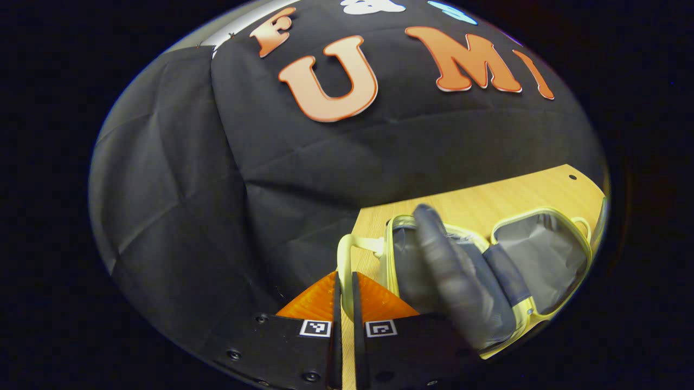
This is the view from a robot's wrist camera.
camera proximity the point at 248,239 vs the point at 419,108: the point at 419,108
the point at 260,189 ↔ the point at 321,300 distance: 61.0 cm
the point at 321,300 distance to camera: 8.7 cm
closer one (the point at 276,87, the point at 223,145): the point at 276,87
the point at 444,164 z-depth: 50.6 cm
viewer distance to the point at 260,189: 59.9 cm
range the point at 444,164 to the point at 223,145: 81.7 cm
